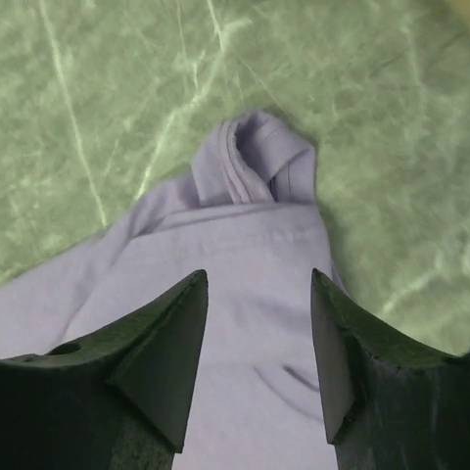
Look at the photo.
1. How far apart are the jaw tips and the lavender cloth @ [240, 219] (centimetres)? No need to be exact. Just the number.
8
